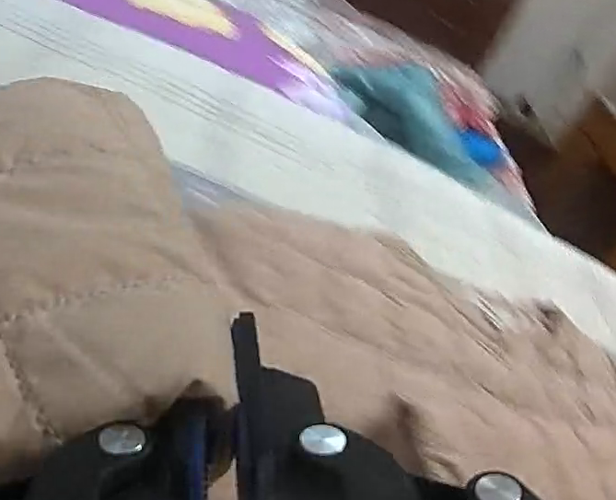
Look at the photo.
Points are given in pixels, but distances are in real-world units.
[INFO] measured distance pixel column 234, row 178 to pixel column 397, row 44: 2.00 m.
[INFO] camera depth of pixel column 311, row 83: 0.89 m.
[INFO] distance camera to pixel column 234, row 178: 0.47 m.
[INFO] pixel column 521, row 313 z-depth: 0.50 m.
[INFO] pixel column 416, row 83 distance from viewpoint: 1.44 m.
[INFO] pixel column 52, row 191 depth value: 0.13 m.
